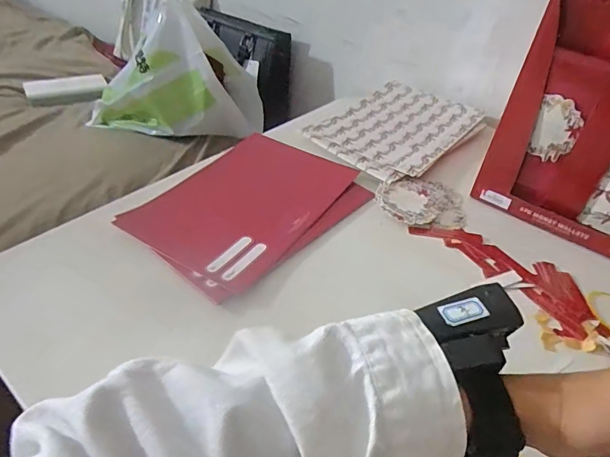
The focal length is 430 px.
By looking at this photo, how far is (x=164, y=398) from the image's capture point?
192 millimetres

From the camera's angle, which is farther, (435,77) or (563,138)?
(435,77)

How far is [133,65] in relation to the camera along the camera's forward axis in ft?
2.54

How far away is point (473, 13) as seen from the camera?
0.69 meters

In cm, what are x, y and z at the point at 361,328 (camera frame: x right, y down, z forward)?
(3.0, 5.2, 22.1)

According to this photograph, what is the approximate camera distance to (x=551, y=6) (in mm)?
417

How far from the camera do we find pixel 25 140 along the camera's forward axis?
2.663ft

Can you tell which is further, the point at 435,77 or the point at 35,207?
the point at 435,77

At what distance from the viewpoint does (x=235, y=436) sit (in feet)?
0.58

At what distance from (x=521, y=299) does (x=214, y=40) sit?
2.097ft

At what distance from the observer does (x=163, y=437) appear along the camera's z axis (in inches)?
6.93

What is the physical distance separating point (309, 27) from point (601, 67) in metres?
0.63

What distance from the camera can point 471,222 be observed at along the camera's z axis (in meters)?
0.53

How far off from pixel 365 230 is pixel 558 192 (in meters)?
0.23

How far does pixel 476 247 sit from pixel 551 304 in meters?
0.10

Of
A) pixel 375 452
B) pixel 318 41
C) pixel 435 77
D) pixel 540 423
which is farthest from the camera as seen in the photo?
pixel 318 41

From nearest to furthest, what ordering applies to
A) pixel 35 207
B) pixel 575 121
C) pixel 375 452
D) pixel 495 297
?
pixel 375 452
pixel 495 297
pixel 575 121
pixel 35 207

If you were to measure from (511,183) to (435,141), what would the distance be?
149mm

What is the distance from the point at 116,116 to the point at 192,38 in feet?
0.81

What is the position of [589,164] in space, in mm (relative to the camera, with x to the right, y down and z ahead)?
(308, -69, 468)

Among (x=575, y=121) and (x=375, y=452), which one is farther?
(x=575, y=121)

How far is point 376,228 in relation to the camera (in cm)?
49.9

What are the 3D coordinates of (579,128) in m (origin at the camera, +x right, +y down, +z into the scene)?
(0.288, -0.104, 0.454)
